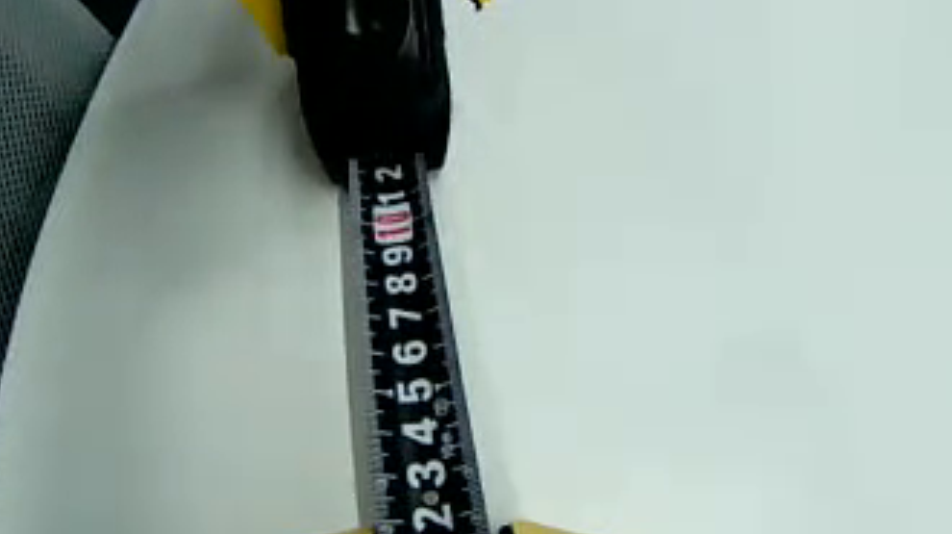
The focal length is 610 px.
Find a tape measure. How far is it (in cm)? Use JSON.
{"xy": [422, 489], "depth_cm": 12.3}
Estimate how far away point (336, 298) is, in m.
0.167
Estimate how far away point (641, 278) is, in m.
0.165
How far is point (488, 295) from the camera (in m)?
0.165
